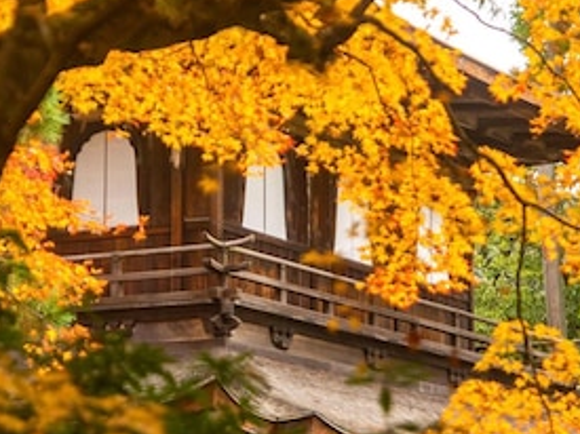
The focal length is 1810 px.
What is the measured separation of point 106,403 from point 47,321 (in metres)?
10.8

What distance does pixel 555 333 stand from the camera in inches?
608

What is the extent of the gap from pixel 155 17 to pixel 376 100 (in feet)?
16.2

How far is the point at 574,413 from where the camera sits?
1458 centimetres

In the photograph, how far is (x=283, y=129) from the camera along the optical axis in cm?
2238

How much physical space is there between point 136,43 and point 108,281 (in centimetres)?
1197

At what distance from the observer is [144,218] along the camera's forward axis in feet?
67.6

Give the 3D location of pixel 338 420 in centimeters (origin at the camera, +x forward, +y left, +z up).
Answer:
(1936, -52, -218)

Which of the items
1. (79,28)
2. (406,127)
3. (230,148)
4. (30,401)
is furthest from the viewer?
(230,148)

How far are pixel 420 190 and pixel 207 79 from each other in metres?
1.92

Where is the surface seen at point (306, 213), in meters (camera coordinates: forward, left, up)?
(24.31, -0.23, 0.04)

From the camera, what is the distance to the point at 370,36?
14202 mm

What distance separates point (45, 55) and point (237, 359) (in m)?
2.17

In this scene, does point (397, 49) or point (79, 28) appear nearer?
point (79, 28)

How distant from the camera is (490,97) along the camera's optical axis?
24.6 meters

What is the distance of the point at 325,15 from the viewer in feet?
33.4

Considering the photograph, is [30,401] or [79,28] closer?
[30,401]

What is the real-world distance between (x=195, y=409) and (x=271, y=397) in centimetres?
1129

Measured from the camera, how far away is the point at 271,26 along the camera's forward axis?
10243 millimetres

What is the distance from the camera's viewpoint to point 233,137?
51.8 ft

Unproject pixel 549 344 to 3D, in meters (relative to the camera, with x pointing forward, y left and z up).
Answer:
(27.38, -3.90, -1.92)

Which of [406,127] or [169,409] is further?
[406,127]

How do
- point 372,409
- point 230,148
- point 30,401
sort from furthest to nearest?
point 372,409, point 230,148, point 30,401
